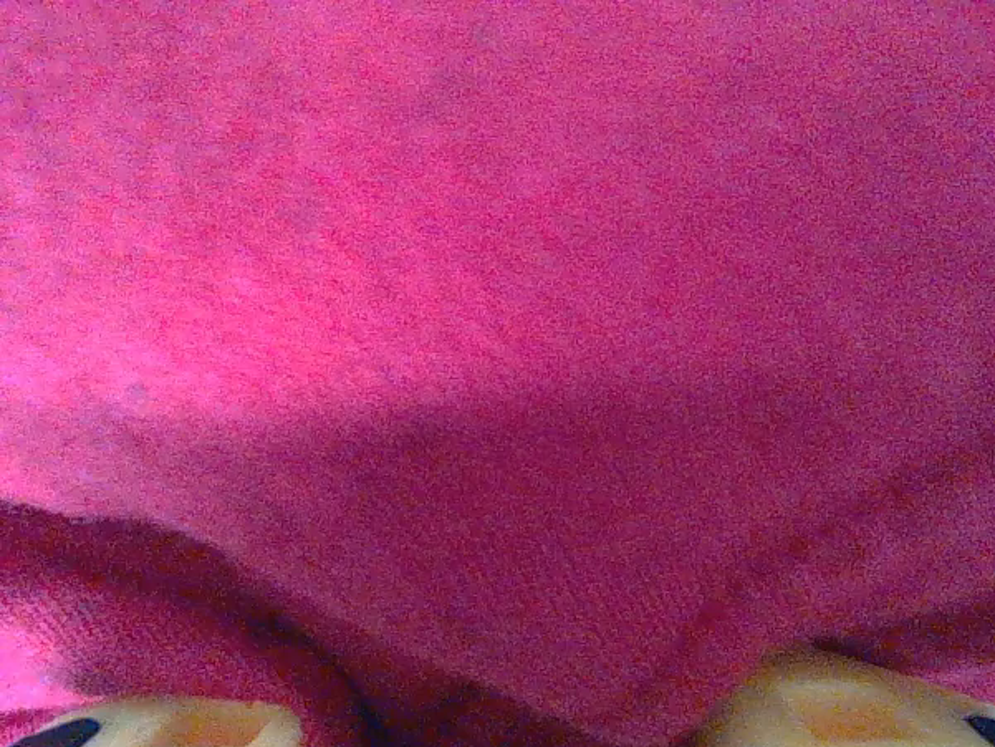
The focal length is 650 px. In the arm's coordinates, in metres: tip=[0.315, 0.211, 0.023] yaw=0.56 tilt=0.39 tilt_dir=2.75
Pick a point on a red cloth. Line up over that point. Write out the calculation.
Red cloth: pixel (538, 509)
Going straight down, the gripper lands at: (534, 650)
Gap right in the image ≈ 0.006 m
Gap up in the image ≈ 0.028 m
Image right, in the arm's axes = (cos(yaw), sin(yaw)) = (cos(0.56), sin(0.56)) = (0.847, 0.531)
Image up, in the arm's axes = (-sin(yaw), cos(yaw)) = (-0.531, 0.847)
Move = gap right × image right + gap up × image up = 0.006 × (0.847, 0.531) + 0.028 × (-0.531, 0.847) = (-0.010, 0.027) m
New position = tip + move = (0.315, 0.211) + (-0.010, 0.027) = (0.305, 0.238) m
Distance to move = √((-0.010)² + 0.027²) = 0.029 m
Lined up to begin with (within 0.02 m)? 0.029 ≥ 0.02, so no
